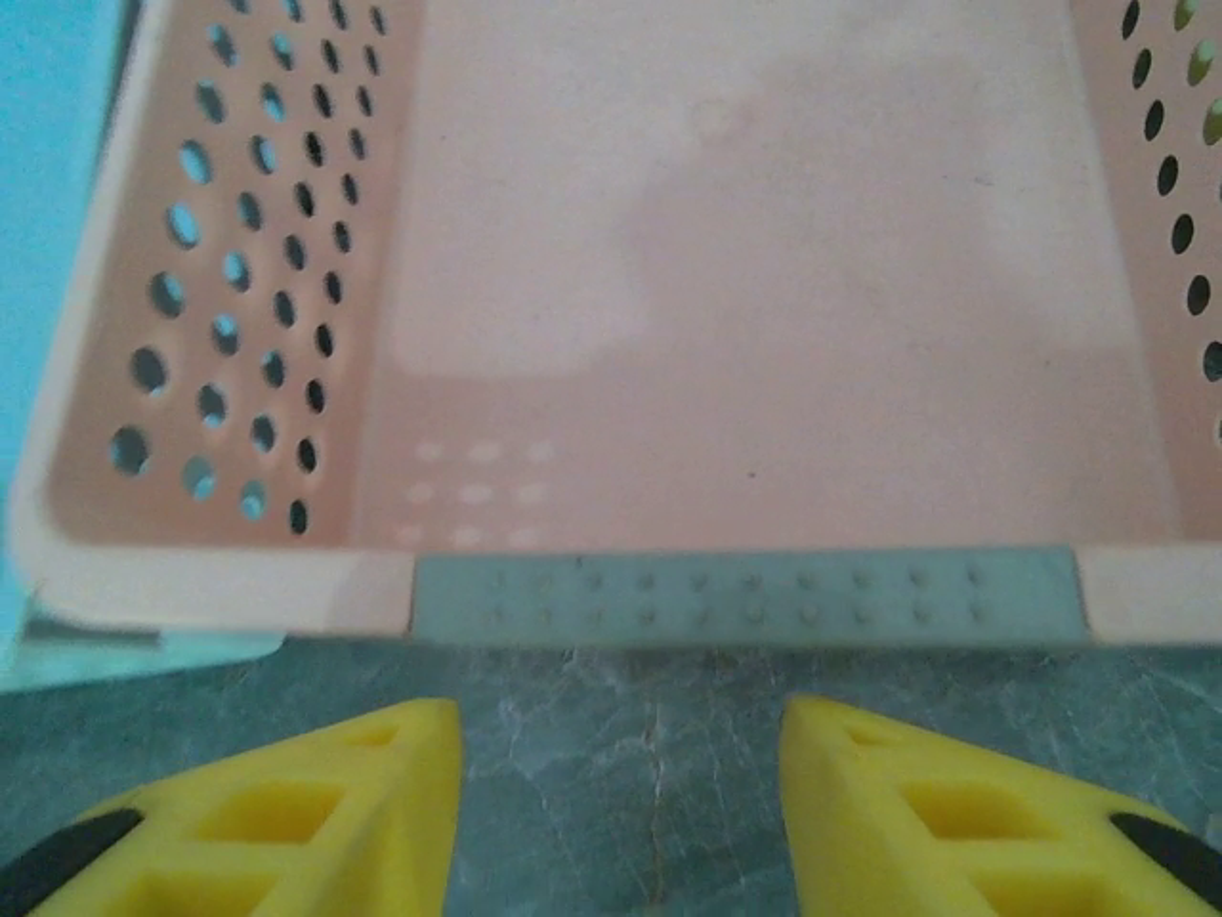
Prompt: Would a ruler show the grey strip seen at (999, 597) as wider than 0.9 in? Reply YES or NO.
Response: NO

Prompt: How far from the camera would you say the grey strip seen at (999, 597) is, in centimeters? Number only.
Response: 8.4

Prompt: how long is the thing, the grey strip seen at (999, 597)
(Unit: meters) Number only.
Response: 0.079

